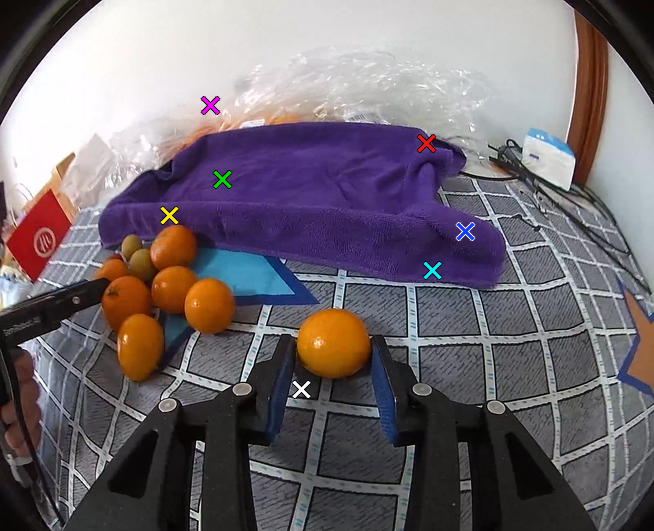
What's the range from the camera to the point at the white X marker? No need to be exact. Close to 0.11m.
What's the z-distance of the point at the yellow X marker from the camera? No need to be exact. About 0.18m.
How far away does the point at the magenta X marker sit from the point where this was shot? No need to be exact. Around 0.40m.
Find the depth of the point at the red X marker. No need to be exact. Its depth is about 0.23m.
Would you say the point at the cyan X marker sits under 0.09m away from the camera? no
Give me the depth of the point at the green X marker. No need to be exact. Roughly 0.26m from the viewpoint.
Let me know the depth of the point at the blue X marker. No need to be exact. 0.13m from the camera.
